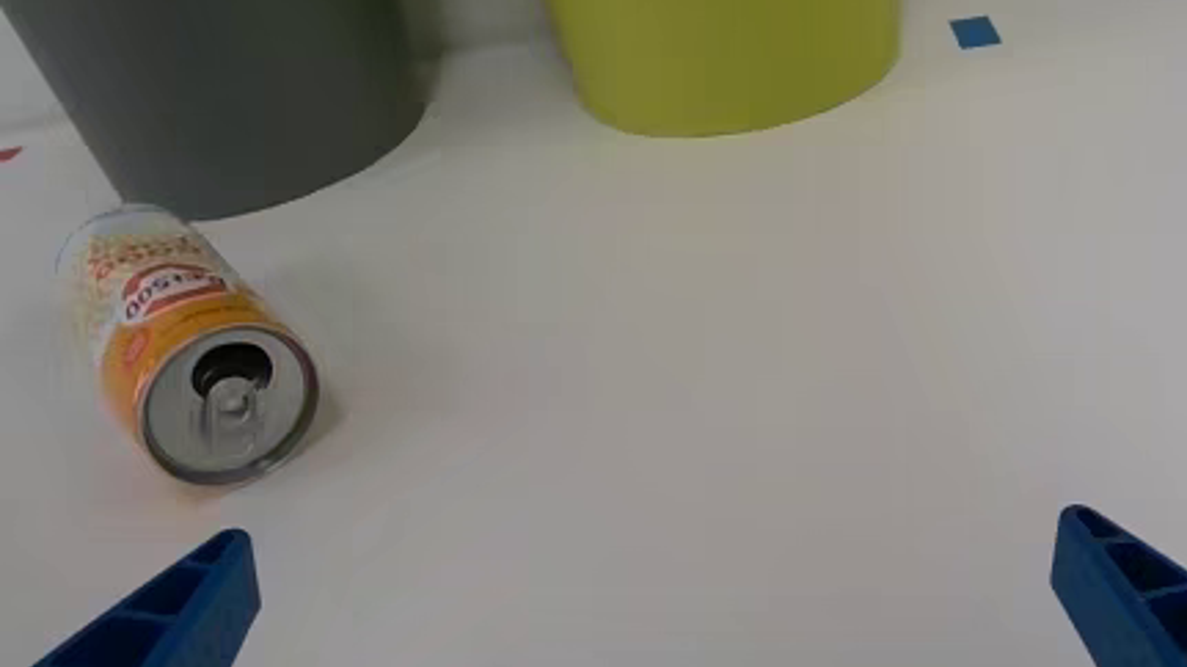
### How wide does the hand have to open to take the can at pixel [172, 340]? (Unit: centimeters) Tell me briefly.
From the image, the width of the can at pixel [172, 340] is estimated at 5.1 centimeters.

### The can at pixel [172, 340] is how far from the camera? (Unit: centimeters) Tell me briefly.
The distance between the lens and the can at pixel [172, 340] is 30.0 centimeters.

